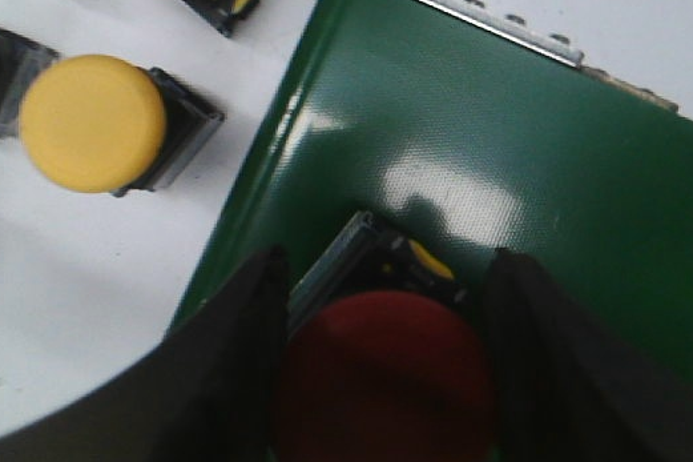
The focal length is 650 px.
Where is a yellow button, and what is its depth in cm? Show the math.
Position in the image: (92, 111)
Edges: (20, 123), (165, 123)
Span in pixels = 165 - 20 = 145 px
Physical span ≈ 3.8 cm
Depth = focal length * physical span / span in pixels = 650 * 3.8 / 145 = 17.0 cm
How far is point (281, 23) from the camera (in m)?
0.259
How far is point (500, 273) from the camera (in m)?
0.123
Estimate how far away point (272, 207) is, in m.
0.188
